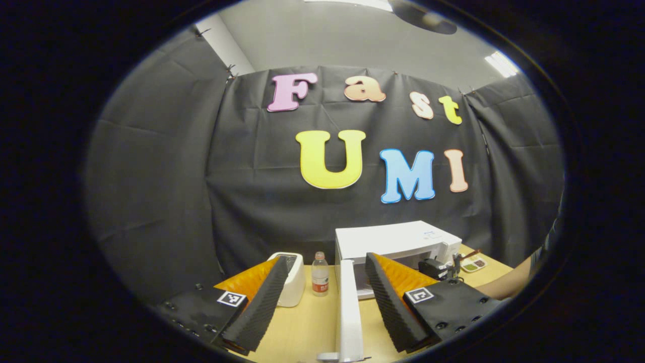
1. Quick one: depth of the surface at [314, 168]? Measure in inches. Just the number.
29.8
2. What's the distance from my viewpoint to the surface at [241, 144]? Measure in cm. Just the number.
73.6
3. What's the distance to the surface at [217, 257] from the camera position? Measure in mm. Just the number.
718
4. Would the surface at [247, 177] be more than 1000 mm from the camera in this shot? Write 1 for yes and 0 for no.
0
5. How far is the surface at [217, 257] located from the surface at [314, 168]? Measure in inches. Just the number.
32.6
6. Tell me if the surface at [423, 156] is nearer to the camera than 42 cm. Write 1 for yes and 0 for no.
0
